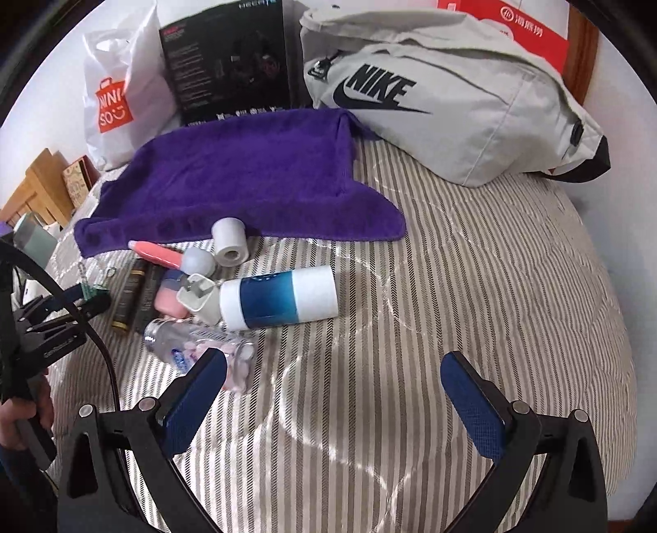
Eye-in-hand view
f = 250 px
> the depth at point <493, 341>?
A. 45.6 centimetres B. 16.4 centimetres C. 27.3 centimetres
B
> the depth at point <387, 411>?
A. 63.2 centimetres B. 6.8 centimetres C. 14.3 centimetres D. 30.0 centimetres
C
> the depth at point <274, 401>?
A. 14.8 centimetres B. 6.9 centimetres C. 3.2 centimetres
A
> the depth at point <290, 215>?
A. 203.1 centimetres B. 19.5 centimetres C. 93.0 centimetres D. 42.6 centimetres
B
> the depth at point <152, 299>?
A. 17.7 centimetres B. 37.2 centimetres
A
> the depth at point <243, 354>?
A. 15.6 centimetres B. 10.1 centimetres
A
> Determine the distance from point <155, 333> to point <152, 299>.
A. 5.5 centimetres B. 9.5 centimetres C. 16.3 centimetres
A
